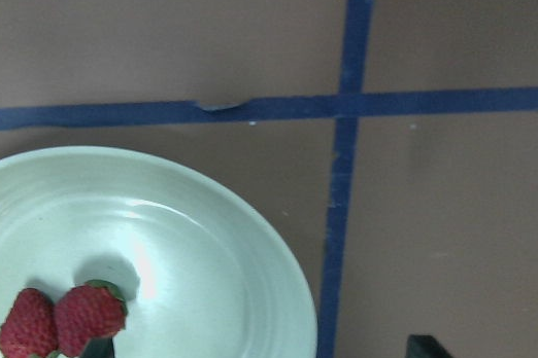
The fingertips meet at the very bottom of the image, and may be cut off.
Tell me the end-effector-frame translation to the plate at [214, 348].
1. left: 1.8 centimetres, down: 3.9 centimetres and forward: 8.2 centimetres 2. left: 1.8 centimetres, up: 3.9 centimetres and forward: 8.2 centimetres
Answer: 1.
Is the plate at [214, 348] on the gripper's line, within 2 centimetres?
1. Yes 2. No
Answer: 2.
